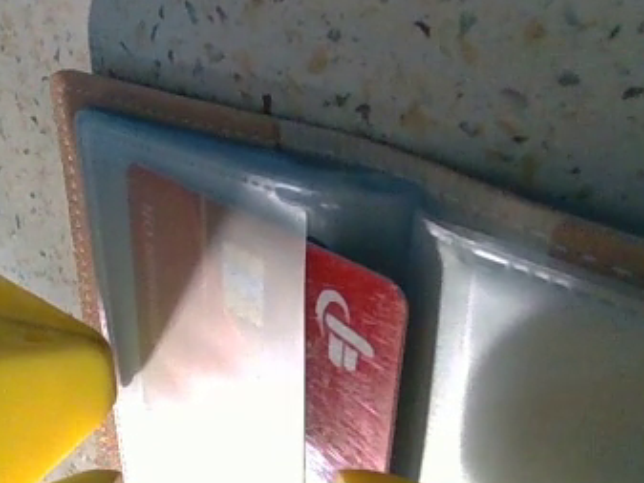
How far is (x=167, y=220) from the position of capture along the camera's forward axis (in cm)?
11.5

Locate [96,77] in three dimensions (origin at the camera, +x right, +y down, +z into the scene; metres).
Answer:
(-0.042, -0.031, 0.135)

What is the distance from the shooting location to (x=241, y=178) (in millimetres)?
98

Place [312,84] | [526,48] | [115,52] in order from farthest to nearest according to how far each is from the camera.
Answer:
[115,52] → [312,84] → [526,48]

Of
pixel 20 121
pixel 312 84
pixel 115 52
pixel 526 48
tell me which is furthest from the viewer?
pixel 20 121

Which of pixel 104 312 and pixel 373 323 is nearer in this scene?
pixel 373 323

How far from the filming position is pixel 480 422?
9.0 cm

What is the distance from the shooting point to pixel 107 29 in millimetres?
130

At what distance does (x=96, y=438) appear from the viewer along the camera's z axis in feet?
0.587

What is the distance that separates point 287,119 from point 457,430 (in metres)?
0.047

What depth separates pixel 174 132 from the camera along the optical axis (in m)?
0.112

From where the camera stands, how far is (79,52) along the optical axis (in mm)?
139

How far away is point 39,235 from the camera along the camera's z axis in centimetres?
17.9

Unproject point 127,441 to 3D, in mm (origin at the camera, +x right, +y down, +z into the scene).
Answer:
(-41, 42, 153)

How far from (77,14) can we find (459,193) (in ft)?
0.283

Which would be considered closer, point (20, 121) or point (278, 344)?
point (278, 344)

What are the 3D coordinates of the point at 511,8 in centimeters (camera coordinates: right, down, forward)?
(1.9, -2.4, 8.0)

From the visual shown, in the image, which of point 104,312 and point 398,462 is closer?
point 398,462

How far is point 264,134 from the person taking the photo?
108mm

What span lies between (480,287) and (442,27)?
0.096ft

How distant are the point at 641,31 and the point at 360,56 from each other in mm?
33

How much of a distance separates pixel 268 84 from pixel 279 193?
22 millimetres
